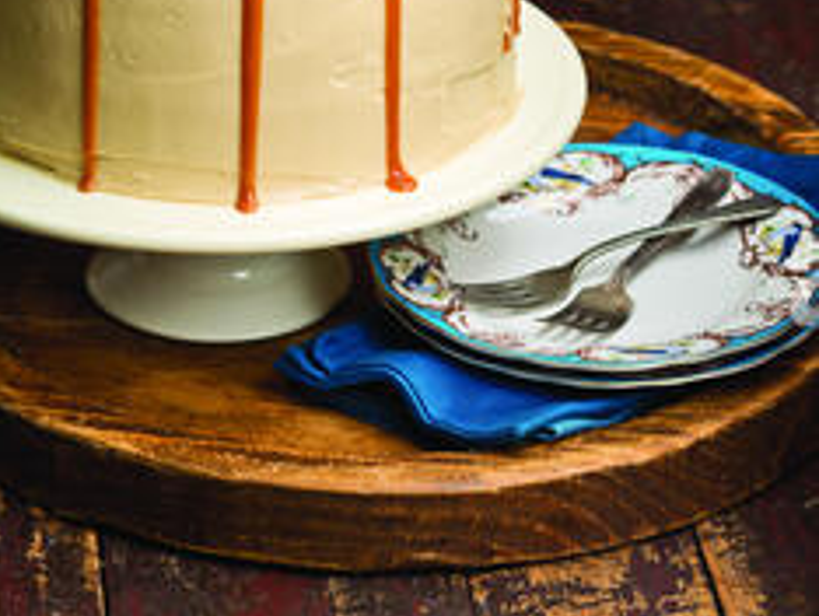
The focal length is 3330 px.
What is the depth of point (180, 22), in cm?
116.5
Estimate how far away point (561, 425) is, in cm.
115.6
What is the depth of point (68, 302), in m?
1.276
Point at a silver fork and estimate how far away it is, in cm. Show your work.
Location: (568, 271)
Endpoints: (467, 302), (775, 201)
Size in the image = sqrt((775 - 467)^2 + (302 - 201)^2) = 324 px
Real size ≈ 11.9 cm
Depth = focal length * real size / size in the image = 3330 * 11.9 / 324 = 122.3 cm
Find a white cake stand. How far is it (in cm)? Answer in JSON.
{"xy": [194, 236], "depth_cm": 116.0}
